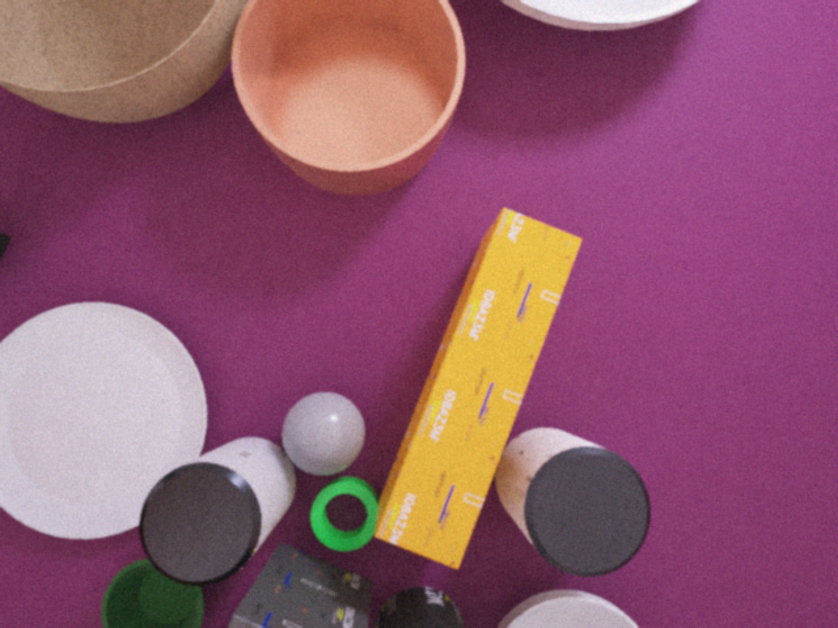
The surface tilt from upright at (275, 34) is 5 deg.
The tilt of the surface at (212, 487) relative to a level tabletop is 0 deg.
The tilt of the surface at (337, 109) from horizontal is 0 deg.
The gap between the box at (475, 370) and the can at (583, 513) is 19 mm.
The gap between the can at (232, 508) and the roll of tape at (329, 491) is 16 mm.
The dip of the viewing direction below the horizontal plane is 85 deg.
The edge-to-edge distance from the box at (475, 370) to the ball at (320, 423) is 27 mm.
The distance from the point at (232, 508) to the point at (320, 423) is 86 mm.
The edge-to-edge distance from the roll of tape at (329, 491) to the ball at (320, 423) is 10 mm.
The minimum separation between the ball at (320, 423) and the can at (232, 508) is 6 mm.
